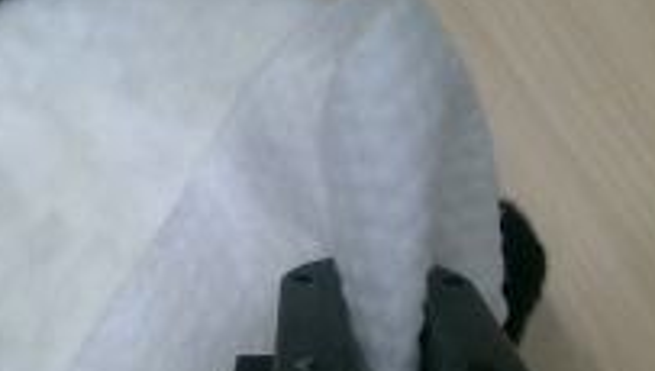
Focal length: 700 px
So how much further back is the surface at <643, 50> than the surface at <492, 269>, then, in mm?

about 116 mm

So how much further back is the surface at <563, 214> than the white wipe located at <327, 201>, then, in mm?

about 117 mm

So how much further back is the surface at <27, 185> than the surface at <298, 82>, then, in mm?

about 36 mm

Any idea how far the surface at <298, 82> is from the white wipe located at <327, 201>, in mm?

about 19 mm

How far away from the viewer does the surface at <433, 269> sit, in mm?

about 104 mm

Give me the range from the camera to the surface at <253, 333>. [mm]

about 109 mm

